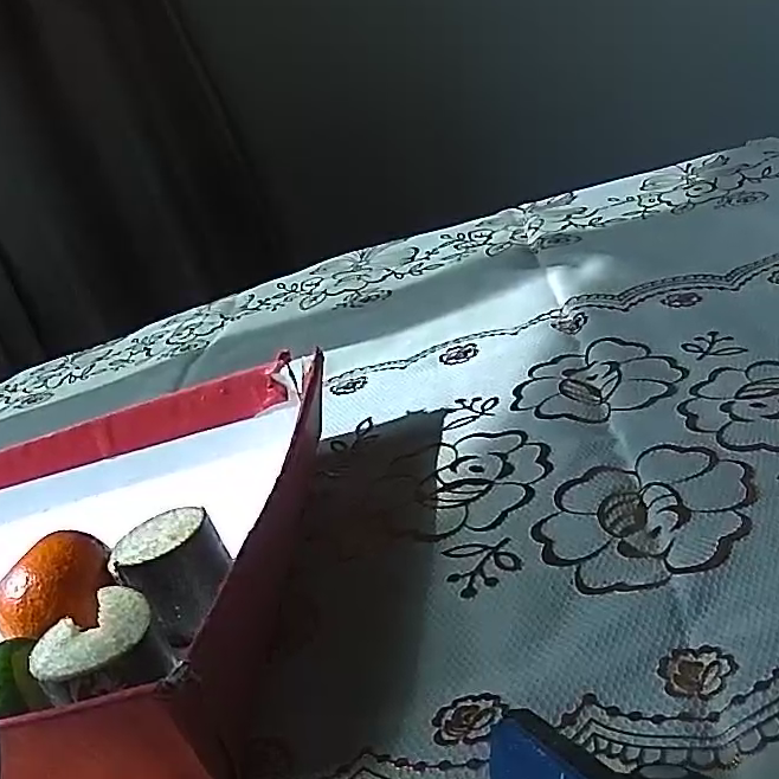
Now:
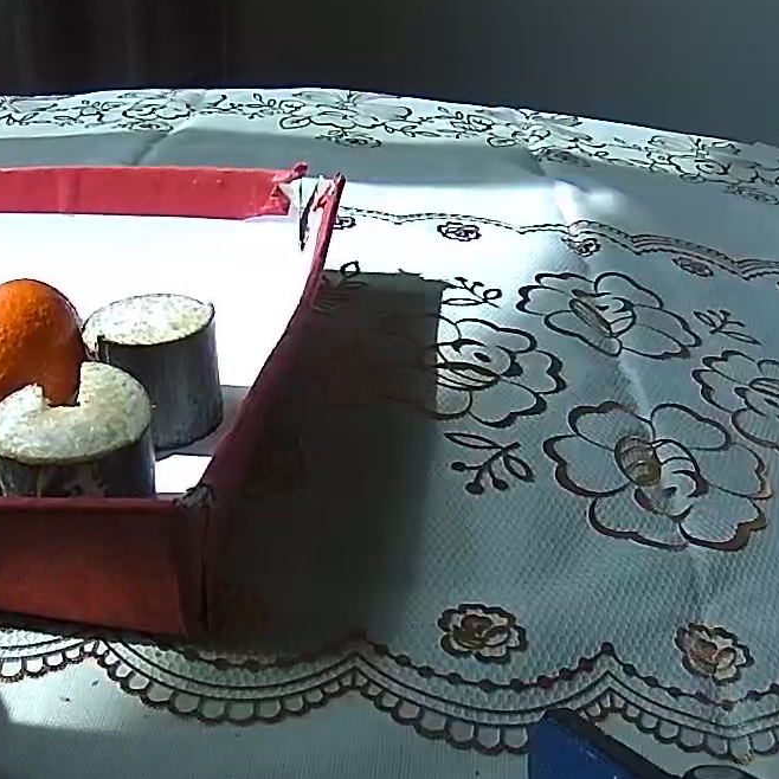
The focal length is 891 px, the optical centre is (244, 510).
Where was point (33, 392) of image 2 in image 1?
[65, 623]
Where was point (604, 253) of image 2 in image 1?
[592, 323]
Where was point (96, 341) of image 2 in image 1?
[115, 567]
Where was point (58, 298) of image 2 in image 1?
[84, 540]
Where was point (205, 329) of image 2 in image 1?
[200, 531]
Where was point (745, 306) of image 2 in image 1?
[733, 317]
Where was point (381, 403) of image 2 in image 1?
[386, 542]
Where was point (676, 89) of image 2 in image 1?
[685, 116]
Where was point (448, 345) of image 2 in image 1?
[446, 468]
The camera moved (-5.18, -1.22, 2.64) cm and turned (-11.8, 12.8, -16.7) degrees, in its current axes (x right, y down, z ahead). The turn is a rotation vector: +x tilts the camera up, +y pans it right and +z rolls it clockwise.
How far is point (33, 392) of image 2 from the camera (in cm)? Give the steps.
In image 1: (65, 623)
Lens distortion: small
Corrected for the turn = (65, 623) rotated by (11.8, -12.8, 16.7) degrees = (-154, 351)
Parallax in x = -154 - 33 = -187 px
Pixels from centre = -154 - 244 = -398 px
Depth = (focal length · move right - pixels from centre · move ahead) / parallax = (891 · (-5.18) - (-398) · 2.64) / (-187) = (-4615.38 - (-1050.72)) / (-187) = -3564.66 / (-187) = 19.1 cm
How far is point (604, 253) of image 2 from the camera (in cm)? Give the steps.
In image 1: (592, 323)
Lens distortion: too large to triangulate
Depth by eye ≈ 33.6 cm
